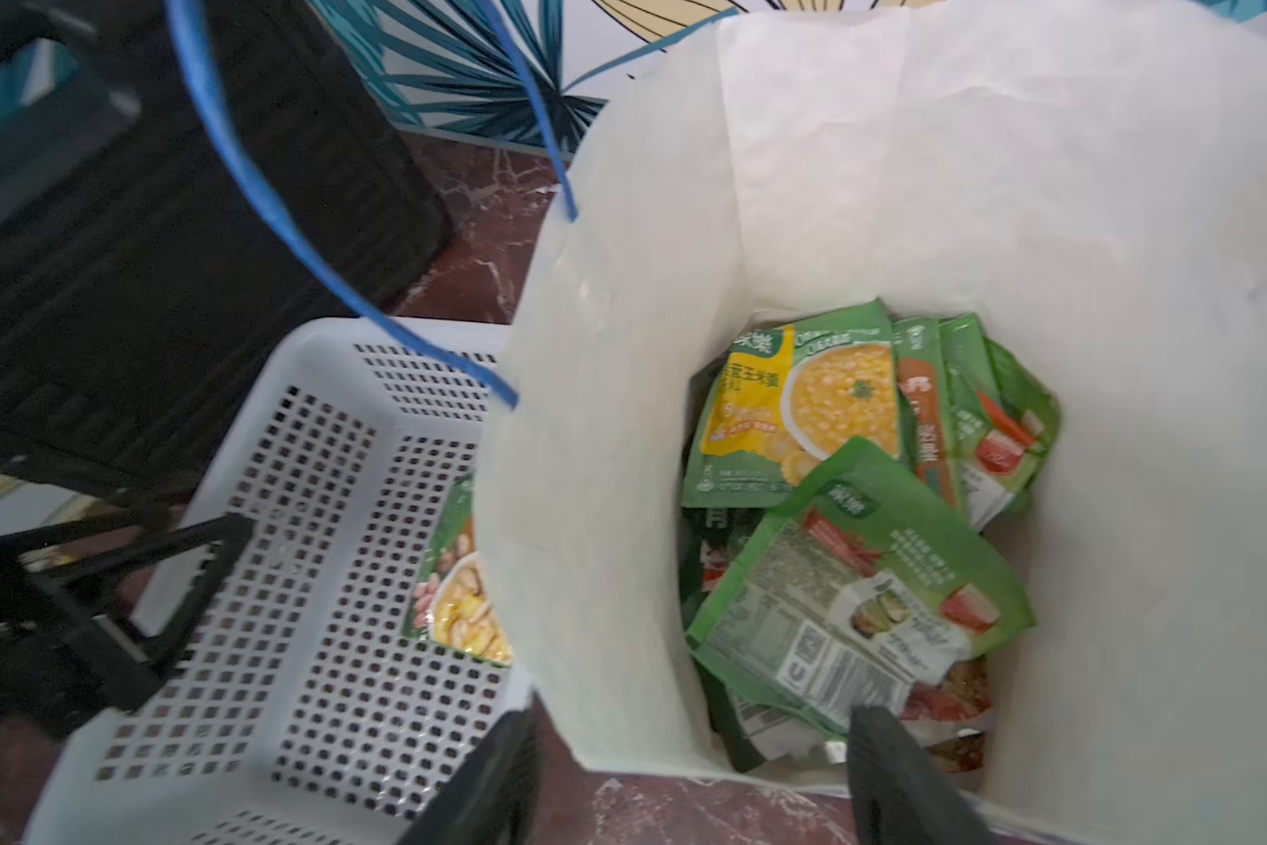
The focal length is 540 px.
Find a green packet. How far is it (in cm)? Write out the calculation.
Location: (863, 592)
Edges: (764, 704), (956, 512)
Span in the image = √((956 - 764)² + (704 - 512)²) = 272 px
True span ≈ 12.9 cm
Depth = focal length · true span / span in the image = 540 · 12.9 / 272 = 25.6 cm
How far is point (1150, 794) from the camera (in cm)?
17.8
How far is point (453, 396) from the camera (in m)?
0.441
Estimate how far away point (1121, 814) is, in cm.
18.6
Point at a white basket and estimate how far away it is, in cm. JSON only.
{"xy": [234, 799], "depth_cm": 36.8}
